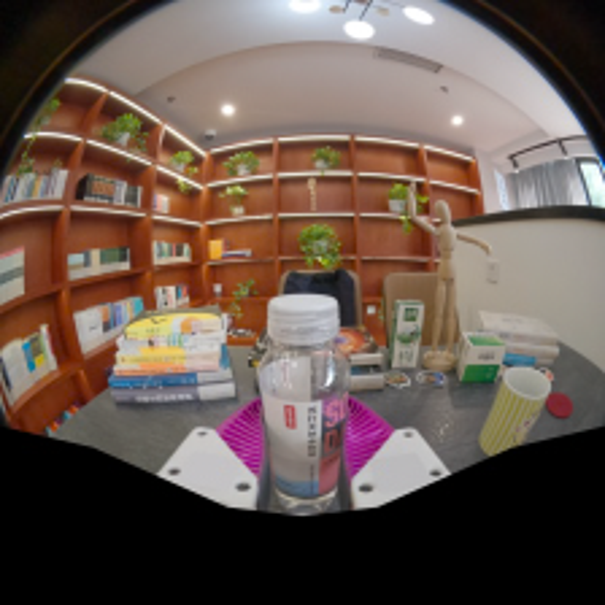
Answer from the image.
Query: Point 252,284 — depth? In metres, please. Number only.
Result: 2.57
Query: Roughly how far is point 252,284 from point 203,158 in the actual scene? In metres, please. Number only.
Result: 1.64
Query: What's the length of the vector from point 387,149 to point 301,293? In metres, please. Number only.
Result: 2.20
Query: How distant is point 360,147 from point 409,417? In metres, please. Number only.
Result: 2.68
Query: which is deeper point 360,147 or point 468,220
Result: point 360,147
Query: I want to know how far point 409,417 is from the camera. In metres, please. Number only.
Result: 0.28
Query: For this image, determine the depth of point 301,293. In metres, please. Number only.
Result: 1.05
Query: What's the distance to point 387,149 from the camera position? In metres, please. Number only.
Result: 2.12
